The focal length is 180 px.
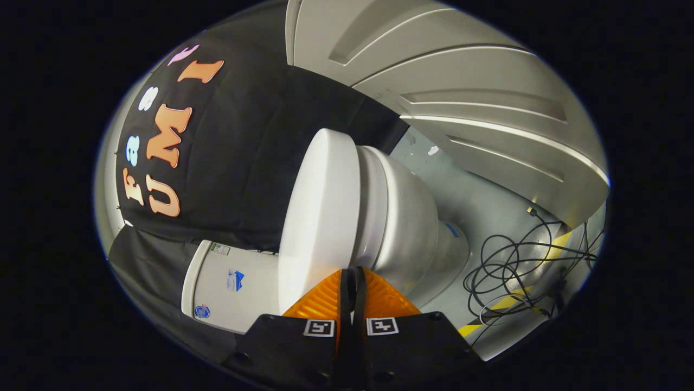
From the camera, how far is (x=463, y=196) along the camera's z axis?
17.34 inches

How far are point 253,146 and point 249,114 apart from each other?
23.3cm

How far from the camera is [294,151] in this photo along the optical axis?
103.4 centimetres

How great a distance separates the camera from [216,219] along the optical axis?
1.106m

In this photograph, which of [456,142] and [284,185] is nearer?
[456,142]

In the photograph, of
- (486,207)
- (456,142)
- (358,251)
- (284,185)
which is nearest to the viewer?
(358,251)

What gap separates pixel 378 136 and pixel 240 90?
99.5 cm

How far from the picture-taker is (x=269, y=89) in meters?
0.714

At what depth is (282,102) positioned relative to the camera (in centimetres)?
79.9

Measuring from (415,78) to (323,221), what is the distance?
0.685 ft

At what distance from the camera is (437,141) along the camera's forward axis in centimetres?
35.5

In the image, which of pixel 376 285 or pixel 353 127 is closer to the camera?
pixel 376 285

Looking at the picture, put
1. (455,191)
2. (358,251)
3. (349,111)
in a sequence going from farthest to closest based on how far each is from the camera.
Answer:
1. (349,111)
2. (455,191)
3. (358,251)

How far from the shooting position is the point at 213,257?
0.405 meters

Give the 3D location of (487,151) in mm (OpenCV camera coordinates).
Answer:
(214, -85, 202)

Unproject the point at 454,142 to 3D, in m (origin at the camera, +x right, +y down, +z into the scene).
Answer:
(0.197, -0.124, 0.276)

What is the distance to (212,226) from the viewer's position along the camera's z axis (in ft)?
3.695

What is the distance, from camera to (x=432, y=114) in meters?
0.235

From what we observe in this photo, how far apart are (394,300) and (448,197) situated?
1.619 feet

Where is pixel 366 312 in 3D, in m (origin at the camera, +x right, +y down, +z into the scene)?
(0.008, 0.074, 0.078)

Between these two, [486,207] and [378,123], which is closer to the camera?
[486,207]

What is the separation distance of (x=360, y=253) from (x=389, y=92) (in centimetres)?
28.2

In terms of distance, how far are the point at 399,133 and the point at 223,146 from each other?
1.192m
